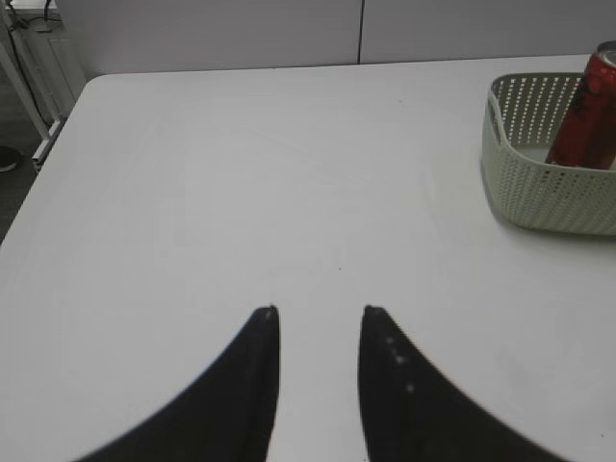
relative depth the spot at pixel (354, 106) wrt the spot at pixel (68, 192): 4.4 inches
point-to-point distance the spot at pixel (314, 224)–the spot at pixel (436, 81): 12.6 inches
the spot at pixel (314, 224) camera depth: 18.0 inches
measured distance the spot at pixel (68, 192) to the spot at pixel (106, 126): 4.6 inches
line length the spot at pixel (483, 197) to the spot at pixel (354, 106): 8.2 inches
